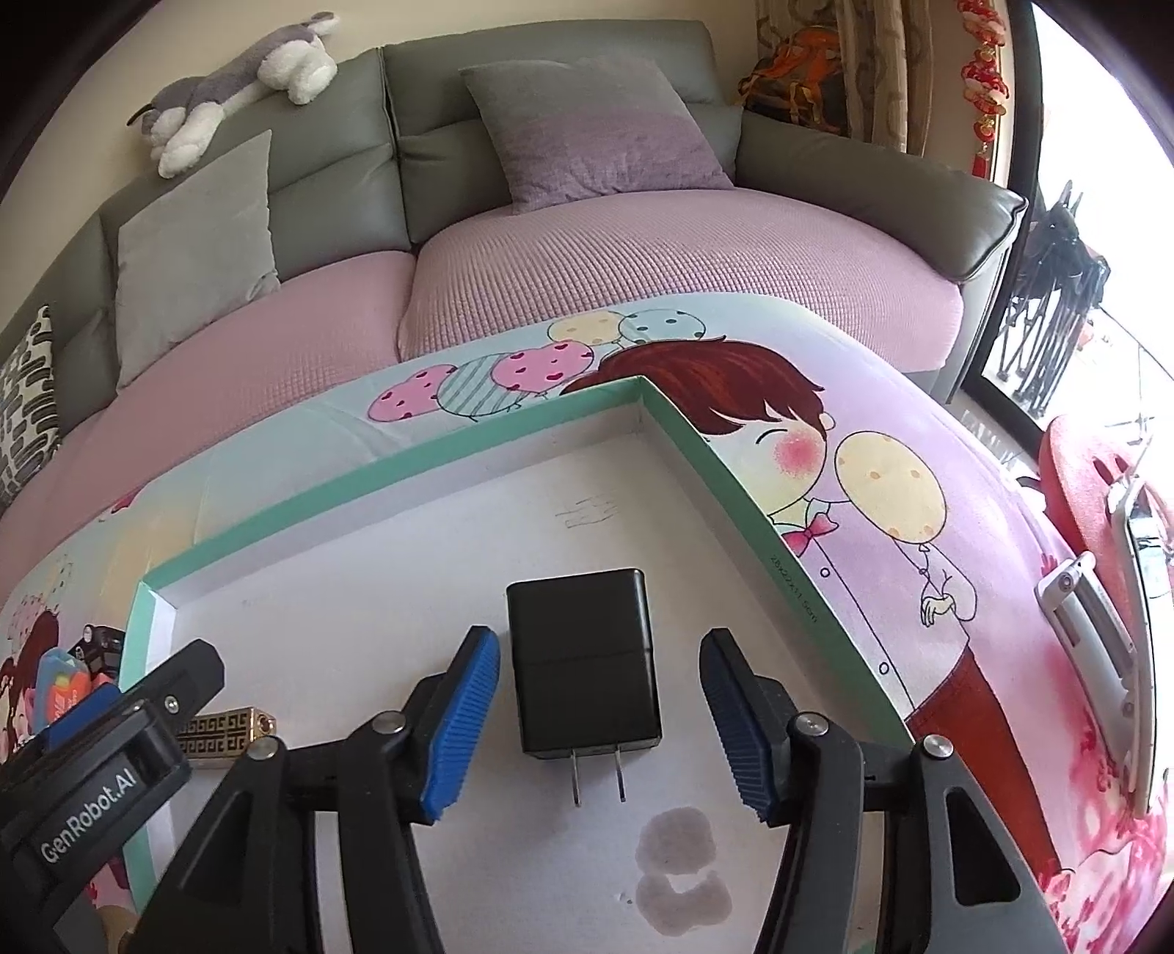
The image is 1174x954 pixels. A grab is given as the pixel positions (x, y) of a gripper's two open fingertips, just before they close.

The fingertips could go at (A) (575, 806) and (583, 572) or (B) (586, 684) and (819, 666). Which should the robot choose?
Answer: A

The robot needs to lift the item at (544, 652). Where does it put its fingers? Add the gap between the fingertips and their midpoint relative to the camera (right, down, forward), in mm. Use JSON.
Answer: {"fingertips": [[492, 689], [690, 663]], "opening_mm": 63, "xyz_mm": [-2, 50, 135]}

